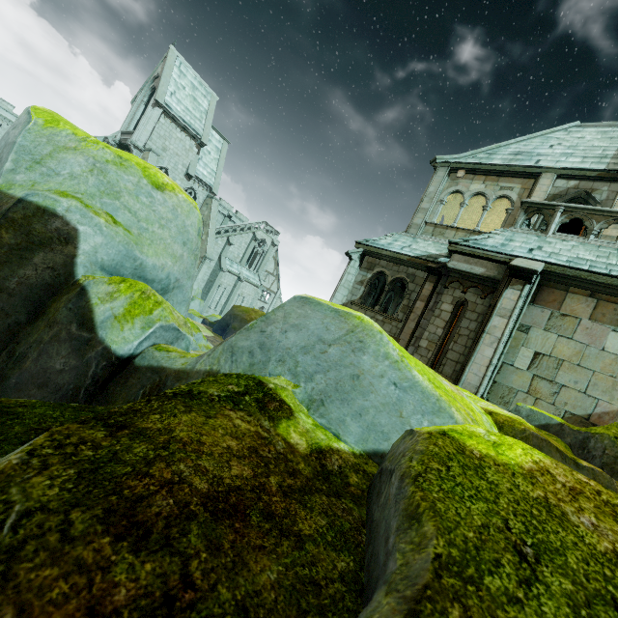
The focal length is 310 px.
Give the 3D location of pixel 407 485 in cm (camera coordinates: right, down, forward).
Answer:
(29, 52, 91)

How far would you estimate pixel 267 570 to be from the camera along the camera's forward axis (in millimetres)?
800

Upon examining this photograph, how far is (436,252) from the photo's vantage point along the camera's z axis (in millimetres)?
13430

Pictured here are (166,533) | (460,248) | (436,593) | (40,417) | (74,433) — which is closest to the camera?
(436,593)

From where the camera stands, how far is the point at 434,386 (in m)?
2.27

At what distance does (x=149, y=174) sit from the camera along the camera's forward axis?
12.6ft

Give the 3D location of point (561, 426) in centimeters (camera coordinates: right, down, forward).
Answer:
(403, 187, 493)

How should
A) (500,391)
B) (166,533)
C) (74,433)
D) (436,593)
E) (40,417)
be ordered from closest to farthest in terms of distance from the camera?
(436,593)
(166,533)
(74,433)
(40,417)
(500,391)

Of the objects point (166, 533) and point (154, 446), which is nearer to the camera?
point (166, 533)

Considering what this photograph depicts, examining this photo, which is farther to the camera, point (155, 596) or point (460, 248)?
point (460, 248)

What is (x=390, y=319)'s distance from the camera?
13352 millimetres

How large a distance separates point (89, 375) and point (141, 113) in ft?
113

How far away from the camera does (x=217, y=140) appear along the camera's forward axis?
33531mm

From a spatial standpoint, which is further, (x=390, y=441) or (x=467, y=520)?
(x=390, y=441)

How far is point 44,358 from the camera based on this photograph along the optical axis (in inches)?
103

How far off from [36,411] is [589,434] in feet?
22.2

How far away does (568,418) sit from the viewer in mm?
7895

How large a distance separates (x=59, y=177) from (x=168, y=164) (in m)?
30.5

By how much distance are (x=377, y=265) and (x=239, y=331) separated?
1259 centimetres

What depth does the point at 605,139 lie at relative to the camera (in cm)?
1448

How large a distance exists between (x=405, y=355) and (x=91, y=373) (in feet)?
8.71

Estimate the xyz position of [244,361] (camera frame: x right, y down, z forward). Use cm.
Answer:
(-53, 43, 253)

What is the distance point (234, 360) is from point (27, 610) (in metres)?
2.03
